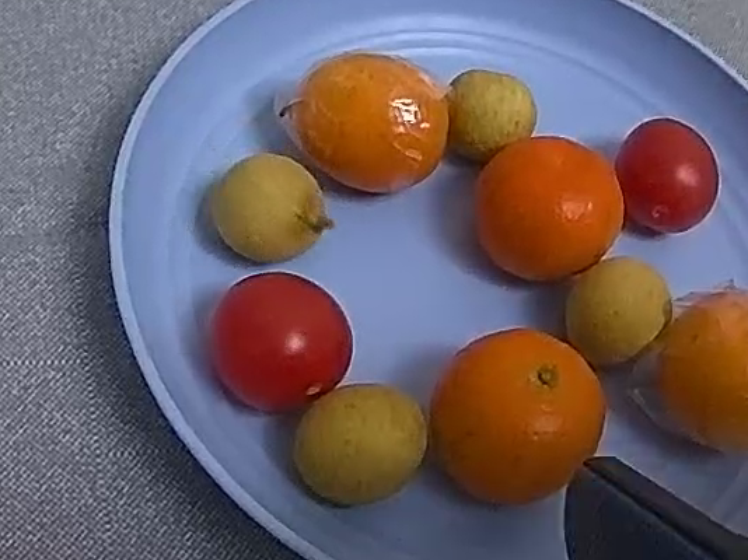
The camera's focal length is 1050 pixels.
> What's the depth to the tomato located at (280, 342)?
226 mm
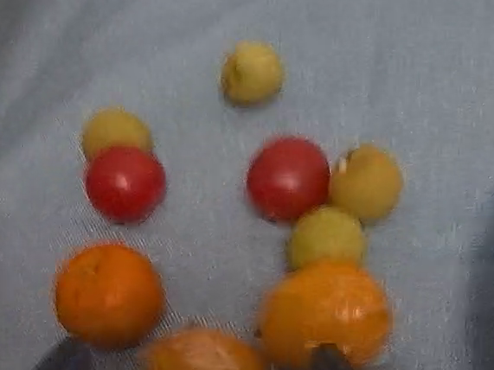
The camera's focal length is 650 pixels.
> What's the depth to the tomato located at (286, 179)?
232 mm
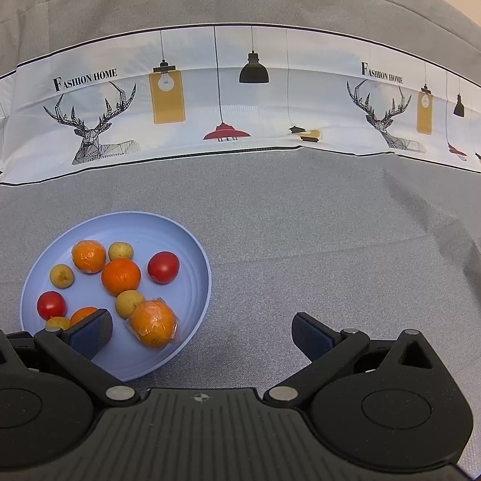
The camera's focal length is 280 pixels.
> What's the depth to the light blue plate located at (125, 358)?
222 mm
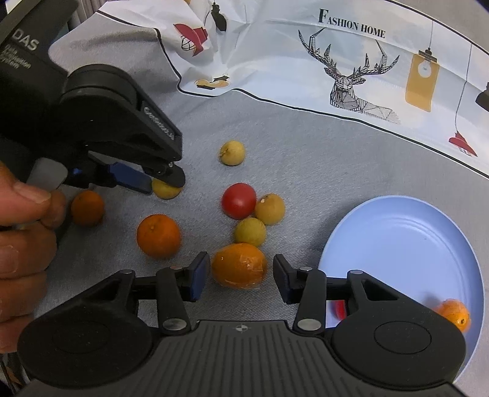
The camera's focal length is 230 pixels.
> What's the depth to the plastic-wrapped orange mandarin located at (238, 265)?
132 mm
